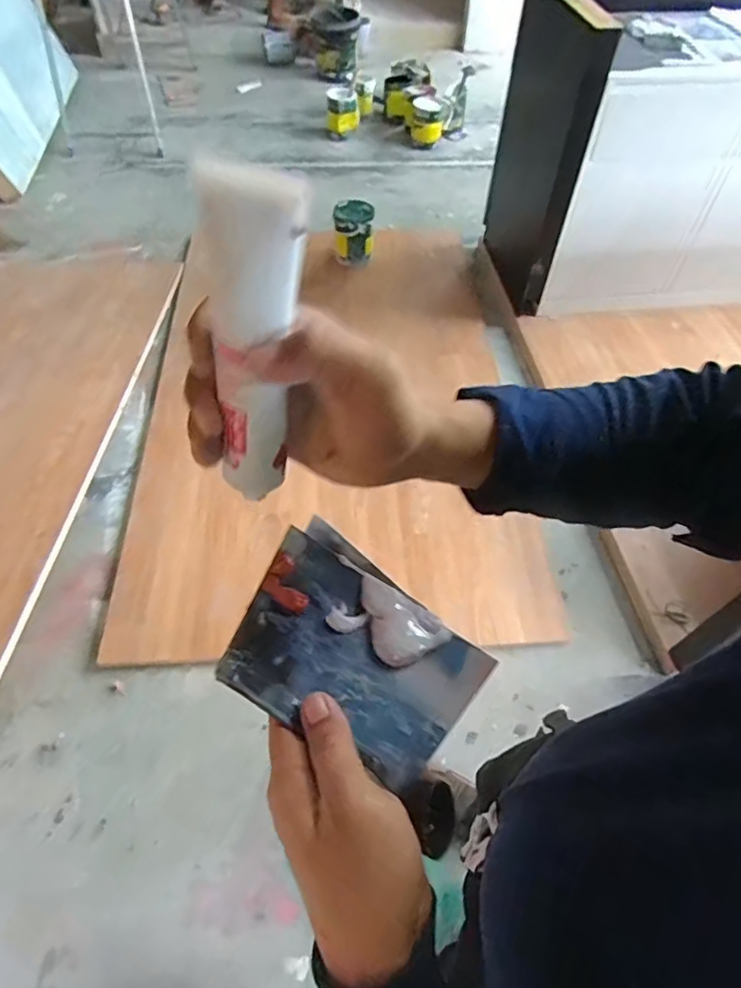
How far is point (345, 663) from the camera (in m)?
0.323
